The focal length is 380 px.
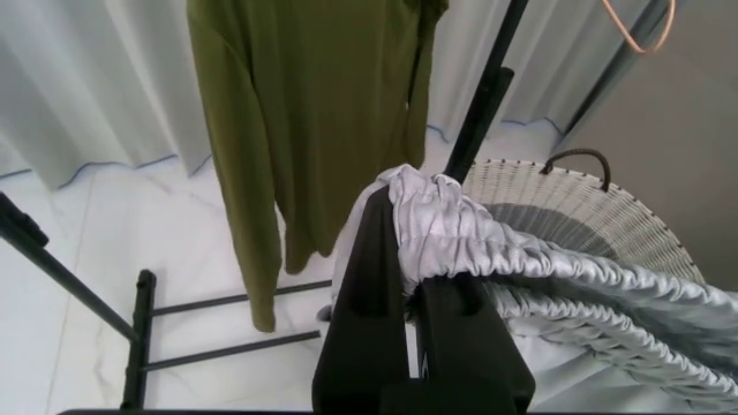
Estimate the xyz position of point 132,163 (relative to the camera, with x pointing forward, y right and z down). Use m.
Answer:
(1.224, -0.774, -0.154)

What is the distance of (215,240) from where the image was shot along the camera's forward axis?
113.2 cm

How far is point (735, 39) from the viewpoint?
3.202 ft

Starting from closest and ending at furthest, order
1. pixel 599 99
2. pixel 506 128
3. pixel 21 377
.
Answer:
pixel 21 377, pixel 599 99, pixel 506 128

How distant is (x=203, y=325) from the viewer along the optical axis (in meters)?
0.977

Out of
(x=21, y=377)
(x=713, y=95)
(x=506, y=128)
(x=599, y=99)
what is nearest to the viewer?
(x=21, y=377)

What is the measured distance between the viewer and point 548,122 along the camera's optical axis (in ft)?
5.485

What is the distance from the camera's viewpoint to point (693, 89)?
3.516 feet

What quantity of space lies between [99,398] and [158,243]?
0.419 meters

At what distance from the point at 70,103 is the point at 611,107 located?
1.715m

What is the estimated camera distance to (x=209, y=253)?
1.107 meters

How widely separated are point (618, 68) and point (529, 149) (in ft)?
1.346

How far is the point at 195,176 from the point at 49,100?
0.431 m

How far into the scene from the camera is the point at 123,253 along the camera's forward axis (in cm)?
107.3

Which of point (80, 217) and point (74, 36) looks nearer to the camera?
point (74, 36)

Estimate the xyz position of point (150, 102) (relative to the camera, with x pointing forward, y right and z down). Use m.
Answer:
(1.096, -0.639, -0.319)

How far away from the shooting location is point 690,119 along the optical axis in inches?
42.98

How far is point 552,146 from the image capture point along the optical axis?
159.4 centimetres

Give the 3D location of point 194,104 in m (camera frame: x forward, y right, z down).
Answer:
(1.132, -0.524, -0.321)

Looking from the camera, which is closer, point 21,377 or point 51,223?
point 21,377

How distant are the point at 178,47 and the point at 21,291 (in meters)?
0.764

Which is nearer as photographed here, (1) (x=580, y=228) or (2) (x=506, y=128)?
(1) (x=580, y=228)

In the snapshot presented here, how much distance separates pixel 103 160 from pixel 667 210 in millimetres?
1834
